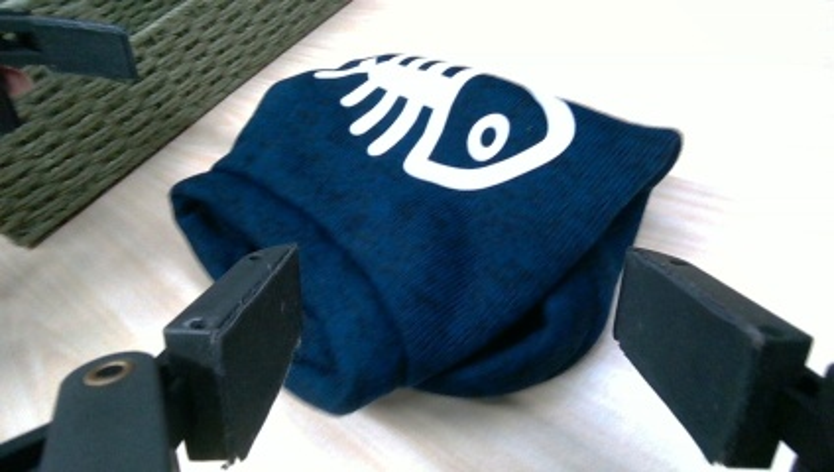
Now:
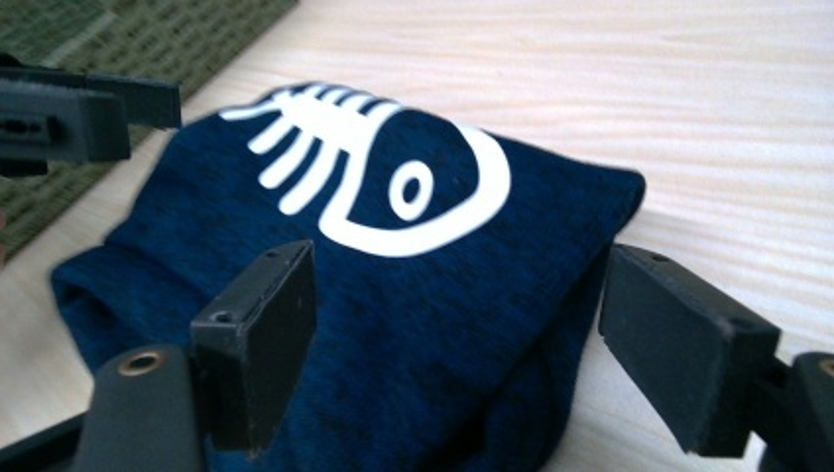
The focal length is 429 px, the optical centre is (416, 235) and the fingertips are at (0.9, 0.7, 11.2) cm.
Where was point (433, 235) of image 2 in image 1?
[507, 170]
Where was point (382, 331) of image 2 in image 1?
[462, 241]
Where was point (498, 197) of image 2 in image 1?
[564, 141]
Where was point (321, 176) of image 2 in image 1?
[406, 126]
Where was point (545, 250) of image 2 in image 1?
[602, 180]
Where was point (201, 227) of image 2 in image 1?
[300, 160]
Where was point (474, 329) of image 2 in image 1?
[541, 236]
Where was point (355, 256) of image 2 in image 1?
[435, 189]
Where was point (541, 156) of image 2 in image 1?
[599, 116]
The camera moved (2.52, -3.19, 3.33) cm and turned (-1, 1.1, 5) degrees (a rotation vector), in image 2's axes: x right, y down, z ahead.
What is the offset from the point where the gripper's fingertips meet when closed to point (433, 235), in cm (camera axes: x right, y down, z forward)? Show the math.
Match in image 1: (507, 170)
Lens distortion: small
With the camera's turn undone = (507, 170) rotated by (1, -1.1, -5) degrees = (492, 155)
Shift in y = 155 − 235 = -80 px
Pixels from centre = 155 − 235 = -80 px
Depth = (focal length × move down − pixels from centre × move ahead) ÷ shift = (429 × (-3.19) − (-80) × 3.33) ÷ (-80) = (-1368.51 − (-266.4)) ÷ (-80) = -1102.11 ÷ (-80) = 13.8 cm
Right of the camera = (x − centre x) × depth ÷ focal length = (433 − 416) × 13.8 ÷ 429 = 0.5 cm
Down from the camera = (y − centre y) × depth ÷ focal length = (235 − 235) × 13.8 ÷ 429 = 0.0 cm
Offset = (right, down, depth) − fingertips = (0.5, 0.0, 13.8) − (0.9, 0.7, 11.2) = (-0.4, -0.7, 2.6) cm
Between the fingers? no
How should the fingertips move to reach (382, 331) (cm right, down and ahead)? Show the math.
Match in image 1: (462, 241)
Lens distortion: small
With the camera's turn undone = (462, 241) rotated by (1, -1.1, -5) degrees = (454, 230)
Shift in y = 230 − 331 = -101 px
Pixels from centre = 230 − 235 = -5 px
Depth = (focal length × move down − pixels from centre × move ahead) ÷ shift = (429 × (-3.19) − (-5) × 3.33) ÷ (-101) = (-1368.51 − (-16.65)) ÷ (-101) = -1351.86 ÷ (-101) = 13.4 cm
Right of the camera = (x − centre x) × depth ÷ focal length = (382 − 416) × 13.4 ÷ 429 = -1.1 cm
Down from the camera = (y − centre y) × depth ÷ focal length = (331 − 235) × 13.4 ÷ 429 = 3.0 cm
Offset = (right, down, depth) − fingertips = (-1.1, 3.0, 13.4) − (0.9, 0.7, 11.2) = (-2.0, 2.3, 2.2) cm
Between the fingers? no
